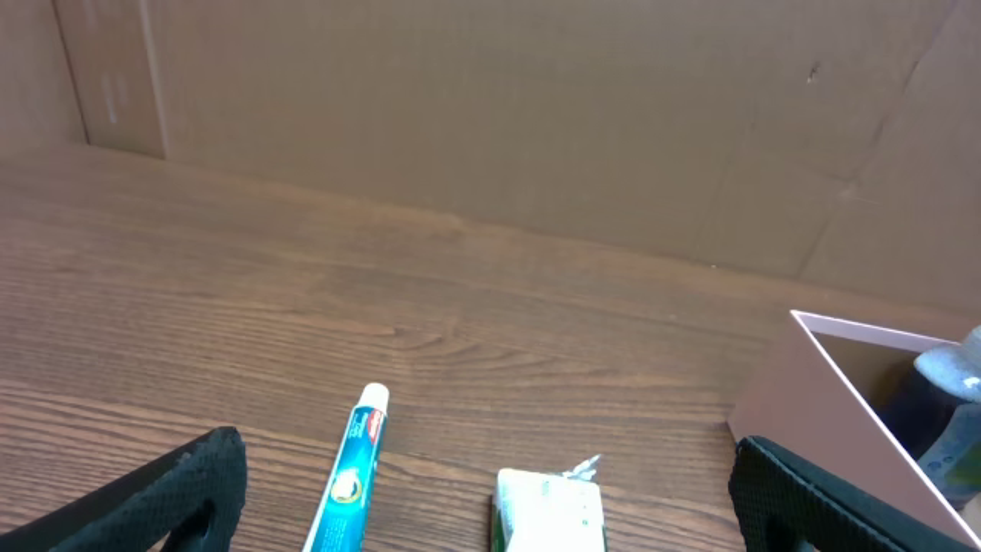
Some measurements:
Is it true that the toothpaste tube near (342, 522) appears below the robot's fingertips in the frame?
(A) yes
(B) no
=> (A)
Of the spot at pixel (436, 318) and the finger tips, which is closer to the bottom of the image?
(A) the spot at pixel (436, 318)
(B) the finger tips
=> (B)
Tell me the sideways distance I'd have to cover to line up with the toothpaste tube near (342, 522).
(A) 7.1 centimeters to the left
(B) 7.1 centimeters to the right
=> (A)
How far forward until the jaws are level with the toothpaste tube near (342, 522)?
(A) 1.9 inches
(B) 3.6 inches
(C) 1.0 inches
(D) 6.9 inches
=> (B)
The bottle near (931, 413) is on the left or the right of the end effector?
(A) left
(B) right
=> (B)
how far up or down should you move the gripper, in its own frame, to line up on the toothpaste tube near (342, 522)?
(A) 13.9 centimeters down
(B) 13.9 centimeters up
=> (A)
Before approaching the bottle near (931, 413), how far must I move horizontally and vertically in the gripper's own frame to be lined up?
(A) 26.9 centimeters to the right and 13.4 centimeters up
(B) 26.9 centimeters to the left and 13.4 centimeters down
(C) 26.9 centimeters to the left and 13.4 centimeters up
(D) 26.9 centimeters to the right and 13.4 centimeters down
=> (D)
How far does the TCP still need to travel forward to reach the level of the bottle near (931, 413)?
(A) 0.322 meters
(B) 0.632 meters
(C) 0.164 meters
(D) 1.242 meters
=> (C)
